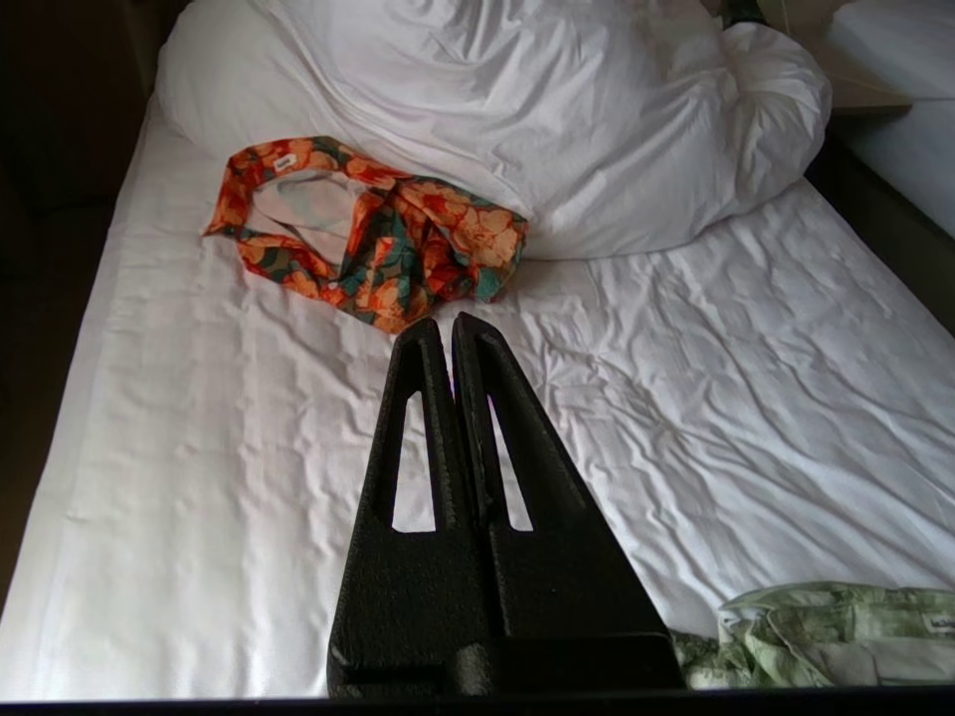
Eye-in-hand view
How wide is the orange garment located at (369, 234), so I know how far to open the claw?
8.1 inches
Looking at this photo, is the orange garment located at (369, 234) or the shirt located at (847, 632) farther from where the picture was taken?
the orange garment
